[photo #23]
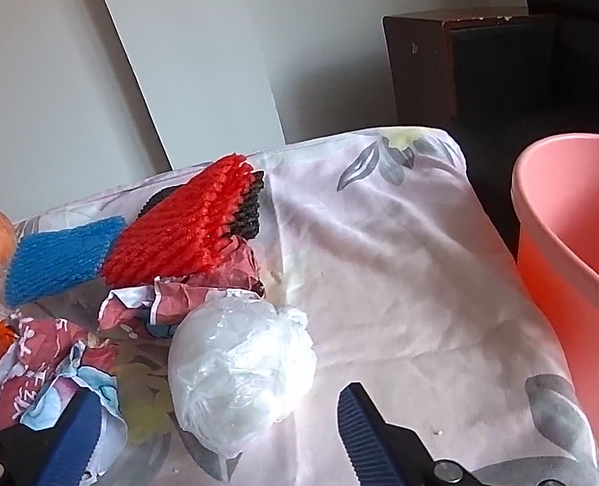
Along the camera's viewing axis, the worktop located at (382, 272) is 0.23 m out.
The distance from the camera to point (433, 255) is 0.23 m.
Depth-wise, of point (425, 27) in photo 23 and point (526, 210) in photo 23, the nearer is point (526, 210) in photo 23.
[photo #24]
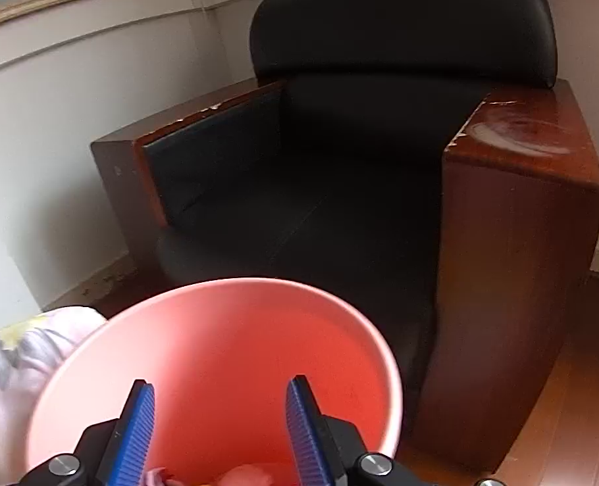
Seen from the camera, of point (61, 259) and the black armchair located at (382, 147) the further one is point (61, 259).
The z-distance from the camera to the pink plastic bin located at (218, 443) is 0.35 m.
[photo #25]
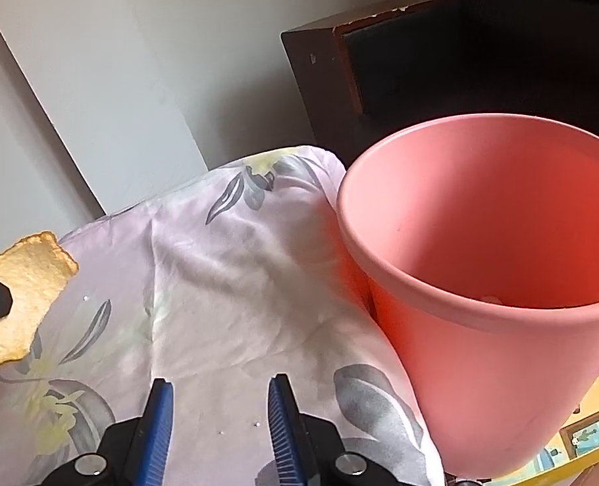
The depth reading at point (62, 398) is 0.23 m.
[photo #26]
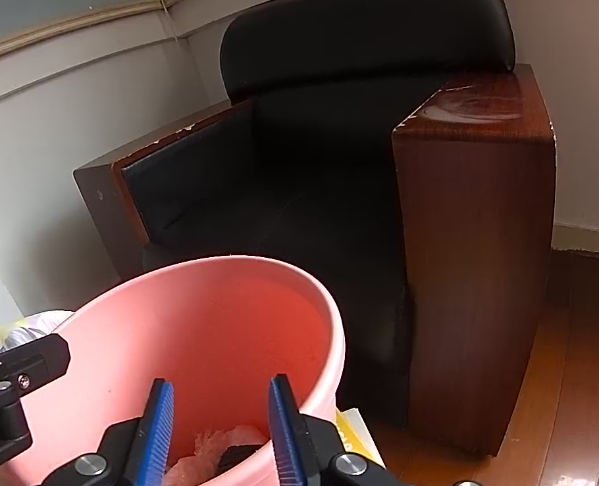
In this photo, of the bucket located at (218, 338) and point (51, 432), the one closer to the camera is point (51, 432).
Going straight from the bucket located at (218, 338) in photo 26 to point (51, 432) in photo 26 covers 0.16 m.
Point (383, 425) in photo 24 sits 0.19 m from the camera.
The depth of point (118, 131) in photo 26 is 1.26 m.
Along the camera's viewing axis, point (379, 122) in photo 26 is 0.88 m out.
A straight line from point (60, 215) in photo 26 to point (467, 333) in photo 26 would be 1.18 m long.
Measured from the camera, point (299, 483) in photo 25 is 0.07 m away.
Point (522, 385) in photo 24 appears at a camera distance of 0.46 m.
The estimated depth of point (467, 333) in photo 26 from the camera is 0.49 m.
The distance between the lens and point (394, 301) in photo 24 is 0.53 m.
